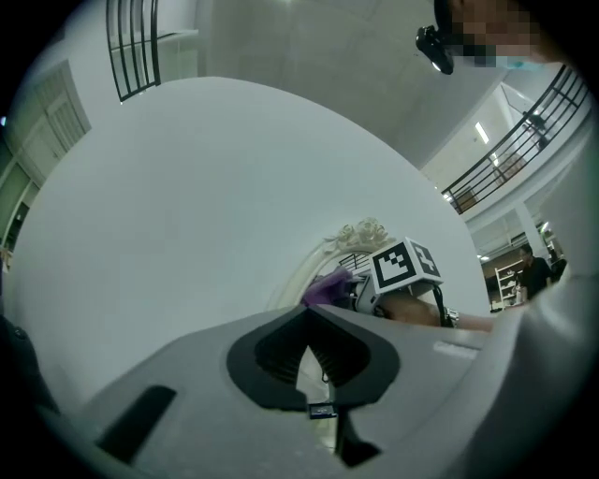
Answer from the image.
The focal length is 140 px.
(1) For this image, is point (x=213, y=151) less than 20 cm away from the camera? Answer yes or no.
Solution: no
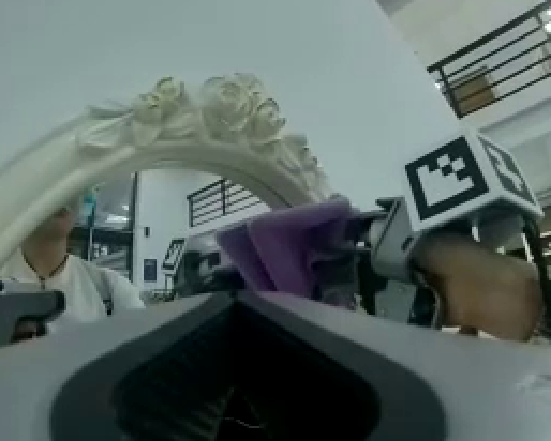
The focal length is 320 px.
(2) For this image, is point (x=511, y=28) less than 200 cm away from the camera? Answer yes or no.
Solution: no
